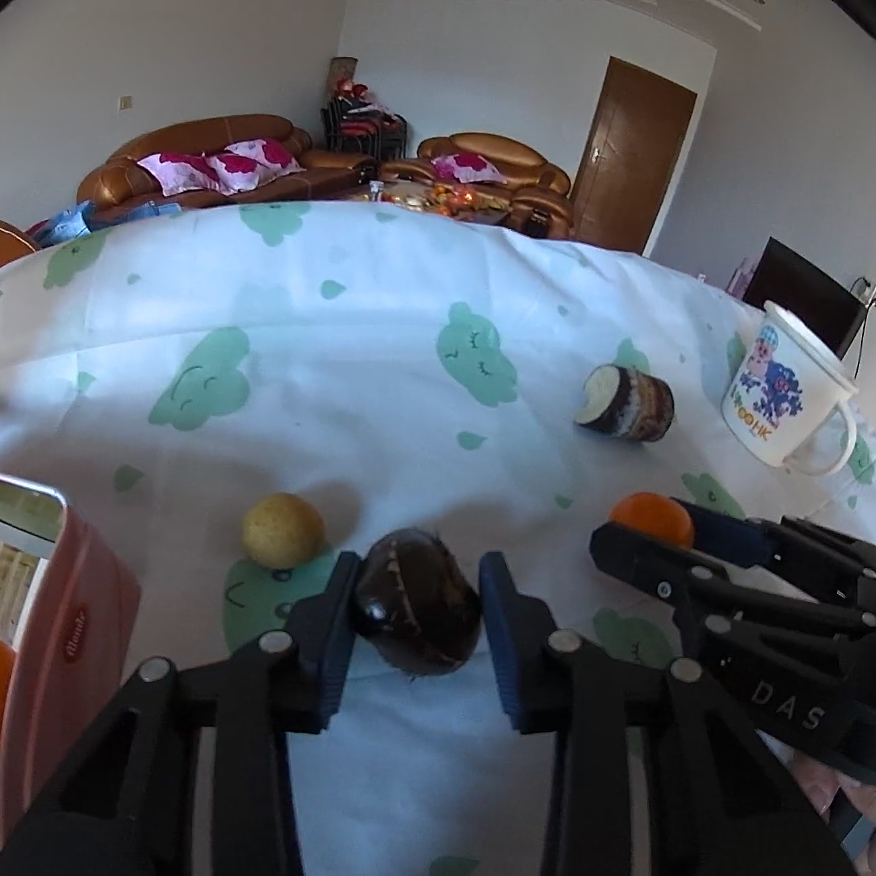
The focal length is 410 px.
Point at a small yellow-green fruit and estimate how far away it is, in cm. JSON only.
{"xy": [281, 527], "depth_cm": 12.1}
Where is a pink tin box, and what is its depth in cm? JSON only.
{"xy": [79, 591], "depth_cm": 7.6}
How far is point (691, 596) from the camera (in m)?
0.093
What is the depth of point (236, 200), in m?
1.646
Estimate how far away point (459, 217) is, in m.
1.568
